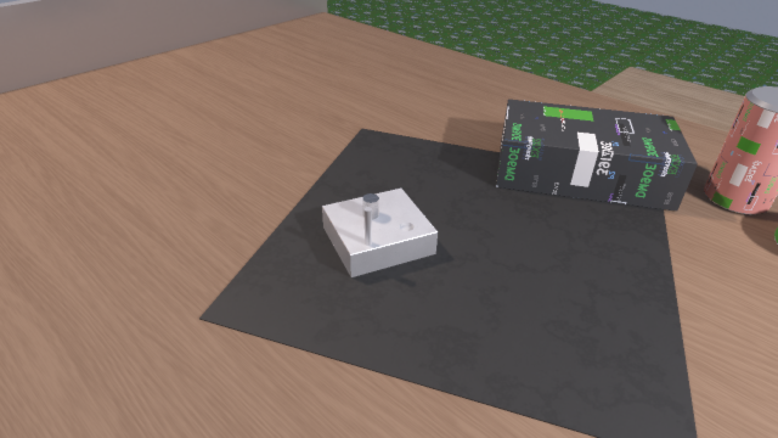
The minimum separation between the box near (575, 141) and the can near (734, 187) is 1.4 inches.
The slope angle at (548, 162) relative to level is 90 degrees.
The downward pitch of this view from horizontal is 36 degrees.
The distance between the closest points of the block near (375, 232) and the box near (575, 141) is 4.7 inches.
